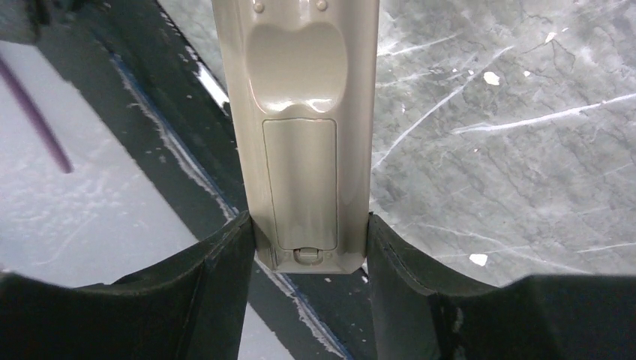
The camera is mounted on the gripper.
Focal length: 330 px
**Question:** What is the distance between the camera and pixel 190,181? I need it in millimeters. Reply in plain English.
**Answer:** I'd estimate 263 mm.

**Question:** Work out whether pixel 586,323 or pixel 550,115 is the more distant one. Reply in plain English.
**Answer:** Pixel 550,115 is more distant.

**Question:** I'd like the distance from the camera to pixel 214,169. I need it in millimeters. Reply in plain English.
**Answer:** Estimated at 254 mm.

